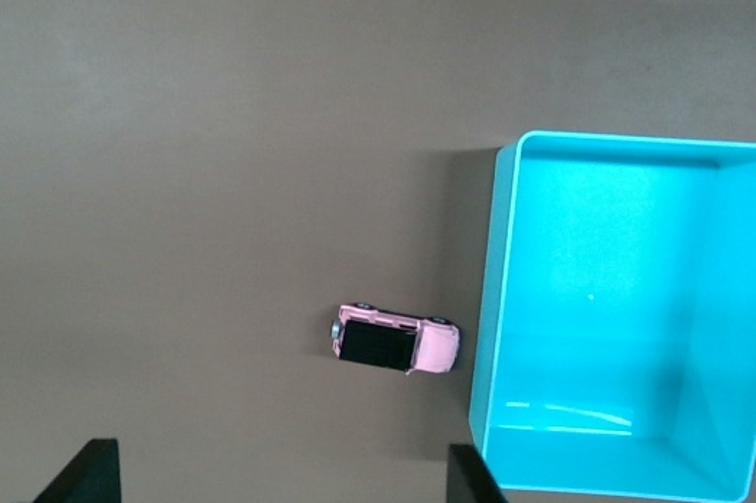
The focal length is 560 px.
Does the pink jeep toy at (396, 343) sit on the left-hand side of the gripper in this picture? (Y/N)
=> N
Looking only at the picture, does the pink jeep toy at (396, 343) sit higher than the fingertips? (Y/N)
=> Y
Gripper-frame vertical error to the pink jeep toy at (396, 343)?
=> down: 7.9 centimeters
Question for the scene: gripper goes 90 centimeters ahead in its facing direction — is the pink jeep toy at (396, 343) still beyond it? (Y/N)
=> N
